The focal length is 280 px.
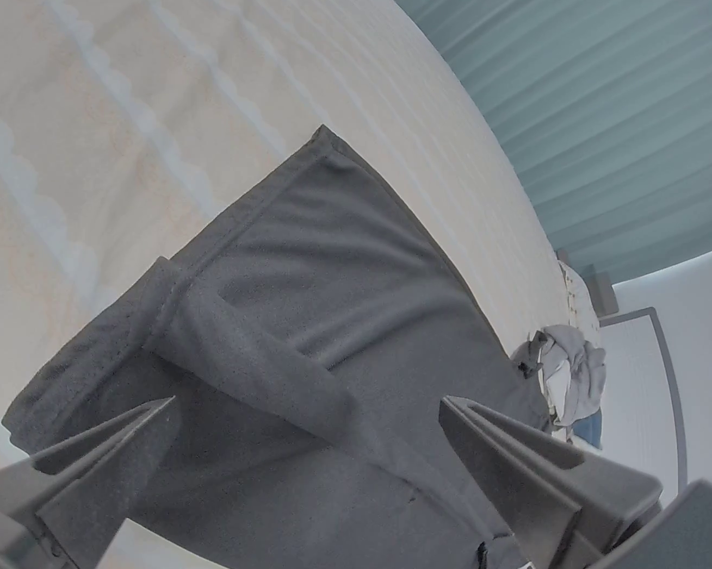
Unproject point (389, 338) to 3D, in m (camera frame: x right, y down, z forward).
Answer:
(0.025, 0.039, 0.206)

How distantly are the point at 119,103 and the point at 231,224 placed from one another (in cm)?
10.3

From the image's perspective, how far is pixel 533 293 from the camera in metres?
0.647

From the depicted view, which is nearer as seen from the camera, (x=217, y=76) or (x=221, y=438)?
(x=221, y=438)

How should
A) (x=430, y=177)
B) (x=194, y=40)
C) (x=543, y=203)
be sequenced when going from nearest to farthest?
(x=194, y=40) < (x=430, y=177) < (x=543, y=203)

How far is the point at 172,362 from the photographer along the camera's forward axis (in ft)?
0.338

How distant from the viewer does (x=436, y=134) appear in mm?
446

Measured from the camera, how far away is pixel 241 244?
0.144 m

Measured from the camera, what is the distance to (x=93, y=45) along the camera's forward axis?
0.091m

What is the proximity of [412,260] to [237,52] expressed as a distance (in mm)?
240

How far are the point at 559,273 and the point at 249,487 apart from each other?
4.874 ft

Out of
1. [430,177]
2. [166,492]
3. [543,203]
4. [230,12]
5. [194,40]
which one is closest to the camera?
[166,492]

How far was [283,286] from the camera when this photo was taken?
15.7 cm

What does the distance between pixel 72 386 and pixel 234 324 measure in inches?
2.95

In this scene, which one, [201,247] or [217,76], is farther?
[217,76]

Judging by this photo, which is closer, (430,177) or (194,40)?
(194,40)

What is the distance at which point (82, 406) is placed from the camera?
0.071m

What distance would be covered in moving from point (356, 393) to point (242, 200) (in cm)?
13.5

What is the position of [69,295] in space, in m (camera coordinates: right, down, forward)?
(-0.118, 0.007, 0.080)

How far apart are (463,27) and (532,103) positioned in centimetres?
49.9

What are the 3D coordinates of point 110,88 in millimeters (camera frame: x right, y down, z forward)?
(-139, -116, 102)

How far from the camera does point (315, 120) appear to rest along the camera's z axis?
0.225m

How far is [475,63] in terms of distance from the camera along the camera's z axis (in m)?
1.132
